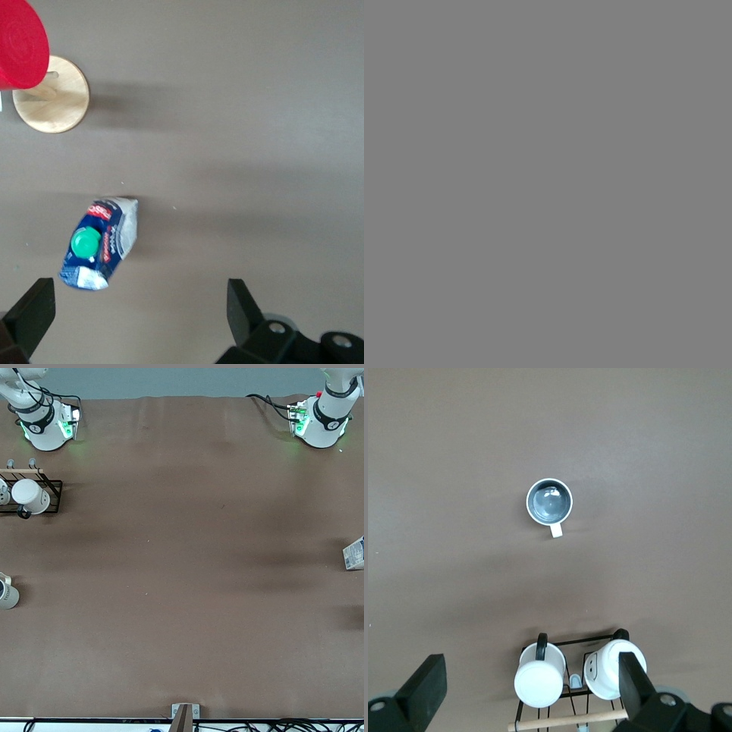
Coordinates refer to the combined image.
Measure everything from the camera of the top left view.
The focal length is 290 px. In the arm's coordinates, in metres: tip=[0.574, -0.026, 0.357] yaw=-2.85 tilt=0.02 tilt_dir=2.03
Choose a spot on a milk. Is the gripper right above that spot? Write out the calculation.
Milk: at (99, 242)
Spot straight below the gripper: (153, 198)
Error right in the picture ≈ -0.059 m
Error up in the picture ≈ -0.022 m
Picture right, in the arm's axes = (cos(yaw), sin(yaw)) = (cos(-2.85), sin(-2.85)) = (-0.958, -0.287)
Picture up, in the arm's axes = (-sin(yaw), cos(yaw)) = (0.287, -0.958)
Move = error right × picture right + error up × picture up = -0.059 × (-0.958, -0.287) + (-0.022) × (0.287, -0.958) = (0.050, 0.038) m
Goal = tip + move = (0.574, -0.026) + (0.050, 0.038) = (0.624, 0.012) m
Distance to move = √(0.050² + 0.038²) = 0.063 m
Lined up (within 0.02 m)? 0.063 ≥ 0.02, so no
